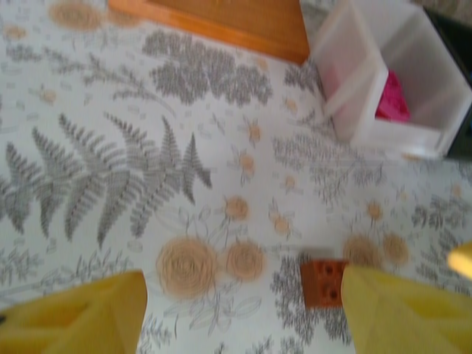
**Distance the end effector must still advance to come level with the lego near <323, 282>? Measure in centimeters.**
7.6 cm

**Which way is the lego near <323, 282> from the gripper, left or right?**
Right

